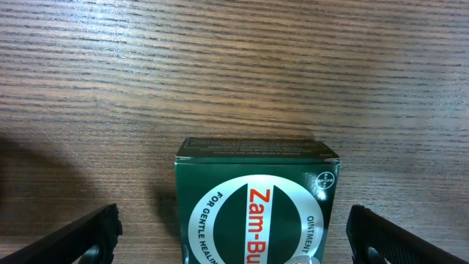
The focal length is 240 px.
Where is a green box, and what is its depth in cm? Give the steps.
Pixel: (256, 184)
Opposite edges: (178, 200), (332, 200)
Apparent span = 332 - 178 = 154 px
True span: about 6.0 cm
Depth = focal length * true span / apparent span = 240 * 6.0 / 154 = 9.4 cm
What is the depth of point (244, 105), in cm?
10.8
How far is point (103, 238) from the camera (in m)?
0.084
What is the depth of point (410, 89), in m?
0.107
